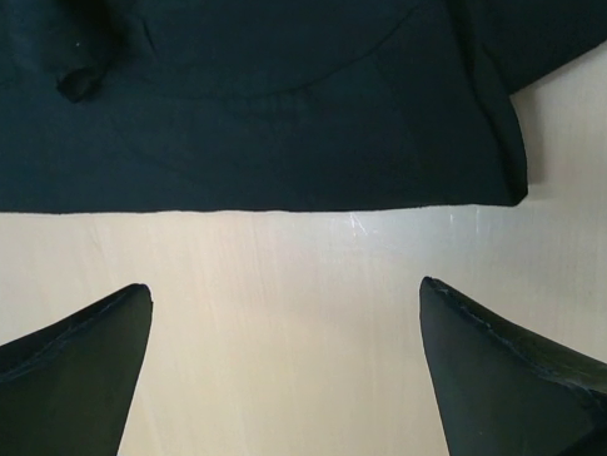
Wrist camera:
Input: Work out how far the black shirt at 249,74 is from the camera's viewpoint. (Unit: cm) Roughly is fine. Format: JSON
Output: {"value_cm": 22}
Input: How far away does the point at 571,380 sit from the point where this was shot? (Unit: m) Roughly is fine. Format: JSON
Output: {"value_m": 0.07}
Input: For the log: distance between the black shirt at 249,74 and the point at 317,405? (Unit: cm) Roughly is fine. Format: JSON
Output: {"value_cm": 18}
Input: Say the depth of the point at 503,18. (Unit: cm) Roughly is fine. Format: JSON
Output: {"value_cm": 16}
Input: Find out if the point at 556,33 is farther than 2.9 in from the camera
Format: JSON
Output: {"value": true}
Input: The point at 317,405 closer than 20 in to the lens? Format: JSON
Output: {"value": true}
